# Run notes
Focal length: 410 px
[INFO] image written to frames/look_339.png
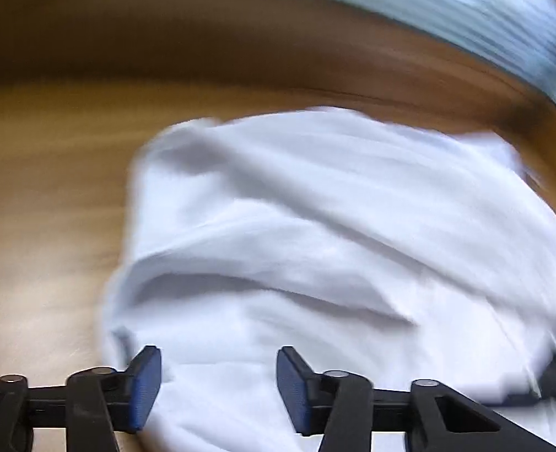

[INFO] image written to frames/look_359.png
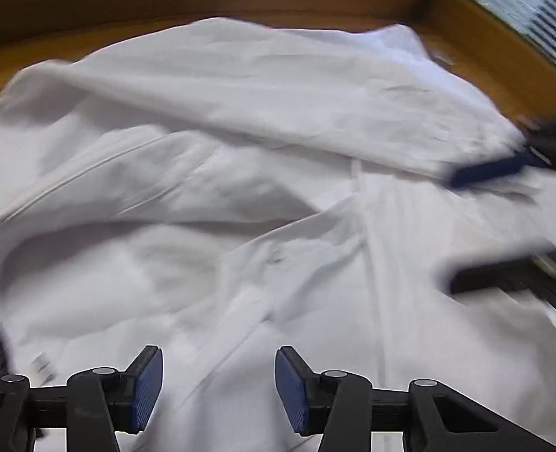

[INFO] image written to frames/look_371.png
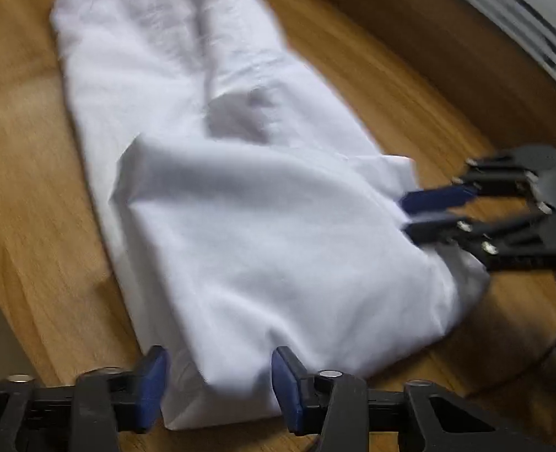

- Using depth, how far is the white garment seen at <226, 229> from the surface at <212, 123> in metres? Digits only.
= 0.126
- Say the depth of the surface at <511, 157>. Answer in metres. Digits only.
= 0.240
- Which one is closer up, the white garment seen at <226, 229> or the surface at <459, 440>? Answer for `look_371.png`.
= surface at <459, 440>
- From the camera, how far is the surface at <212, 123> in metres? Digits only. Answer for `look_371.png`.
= 0.258
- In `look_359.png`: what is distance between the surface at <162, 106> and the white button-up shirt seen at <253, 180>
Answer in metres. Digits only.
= 0.081
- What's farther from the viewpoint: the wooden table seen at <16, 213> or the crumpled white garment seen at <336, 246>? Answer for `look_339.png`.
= crumpled white garment
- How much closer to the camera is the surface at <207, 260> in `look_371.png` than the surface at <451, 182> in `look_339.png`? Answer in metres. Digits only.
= 0.290
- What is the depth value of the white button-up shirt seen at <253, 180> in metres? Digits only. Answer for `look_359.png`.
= 0.260
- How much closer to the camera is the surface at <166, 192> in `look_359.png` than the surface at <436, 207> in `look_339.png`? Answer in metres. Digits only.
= 0.175
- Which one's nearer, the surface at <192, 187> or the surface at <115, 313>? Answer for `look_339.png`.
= surface at <115, 313>
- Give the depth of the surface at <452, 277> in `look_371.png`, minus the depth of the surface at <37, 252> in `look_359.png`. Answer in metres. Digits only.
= 0.039
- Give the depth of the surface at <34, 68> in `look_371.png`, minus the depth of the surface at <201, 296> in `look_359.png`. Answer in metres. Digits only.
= 0.037
